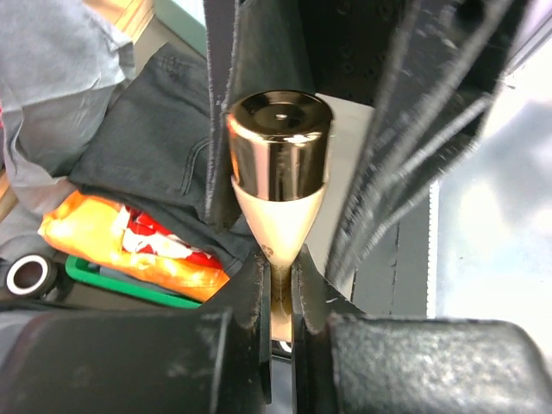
The distance between the camera and the point at 222,56 comes out to 0.108 meters.
Comparing how far the point at 222,360 and the point at 193,46 are from the camera, the nearer is the point at 222,360.
The depth of the point at 72,126 is 0.336 meters.
Looking at the point at 507,285 and the point at 97,164, the camera sits closer to the point at 97,164.
The distance between the camera and the point at 279,147 comes out to 0.087 meters.
Taking depth into account, the point at 193,46 and the point at 72,126 are 0.393 meters apart.
The point at 97,164 lies at a distance from the point at 222,360 of about 0.406 meters.
